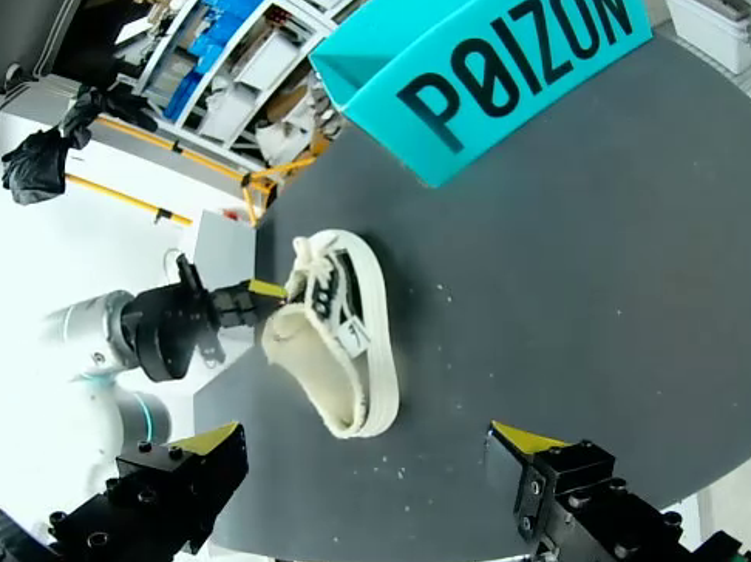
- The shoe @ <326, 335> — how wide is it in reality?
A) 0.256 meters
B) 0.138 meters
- B
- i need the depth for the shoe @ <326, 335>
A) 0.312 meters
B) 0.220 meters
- A
